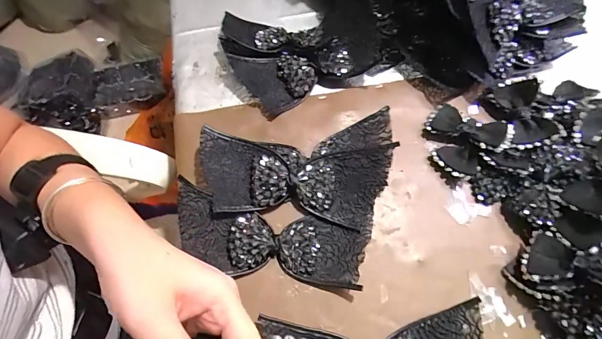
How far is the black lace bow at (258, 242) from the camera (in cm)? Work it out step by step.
Edges: (177, 217), (358, 271)
Real span ≈ 19.2 cm
Apparent span = √((358 - 177)² + (271 - 217)²) = 189 px
Focal length ≈ 340 px
Depth = focal length × real span / apparent span = 340 × 19.2 / 189 = 34.5 cm
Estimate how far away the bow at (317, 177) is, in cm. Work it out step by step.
Edges: (194, 163), (398, 143)
Real span ≈ 23.0 cm
Apparent span = √((398 - 194)² + (163 - 143)²) = 205 px
Depth = focal length × real span / apparent span = 340 × 23.0 / 205 = 38.1 cm
